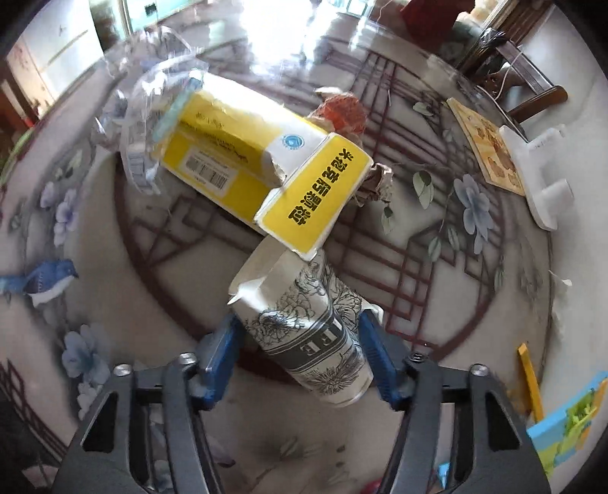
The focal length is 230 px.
<question>Measure the straight-line distance from the surface at (246, 291) to the surface at (303, 84). No need to be exact.</question>
<answer>about 22 centimetres</answer>
<question>Find the distance between the surface at (274, 53) and the surface at (356, 152). No need to be exact.</question>
<answer>about 22 centimetres</answer>
<question>Estimate the distance from the camera to the surface at (303, 84). No need to be exact.</question>
<answer>about 20 centimetres</answer>
<question>how far between the surface at (312, 94) and the surface at (309, 89)
No need to be exact.</question>
<answer>about 1 centimetre</answer>
<question>Find the depth of the surface at (356, 152). No need to be exact.</question>
<answer>about 12 centimetres</answer>
<question>Compute the depth of the surface at (274, 53) in camera coordinates. No need to be exact.</question>
<answer>about 21 centimetres</answer>
<question>I need to know which is nearer the camera, the surface at (374, 63) or the surface at (312, 94).</question>
<answer>the surface at (312, 94)</answer>
<question>Does the surface at (246, 291) appear closer to the camera than the surface at (309, 89) in this picture?</question>
<answer>yes</answer>
